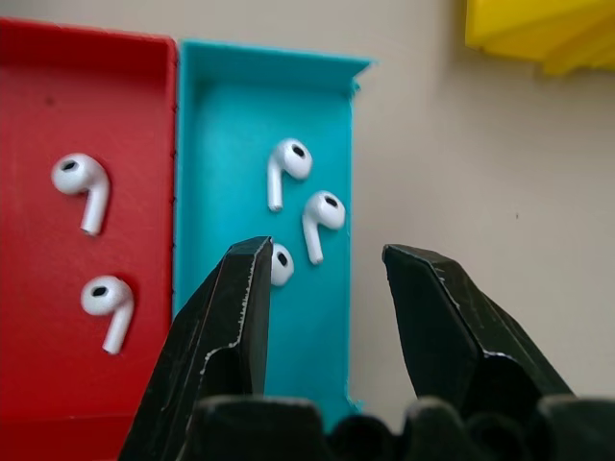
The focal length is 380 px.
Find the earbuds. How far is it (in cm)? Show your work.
Position in the image: (309, 203)
Endpoints: (306, 245), (335, 197)
Apparent span = √((335 − 306)² + (245 − 197)²) = 56 px
Physical span ≈ 2.5 cm
Depth = focal length × physical span / apparent span = 380 × 2.5 / 56 = 17.0 cm
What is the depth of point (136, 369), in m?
0.157
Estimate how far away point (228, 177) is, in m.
0.165
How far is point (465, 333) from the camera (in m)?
0.065
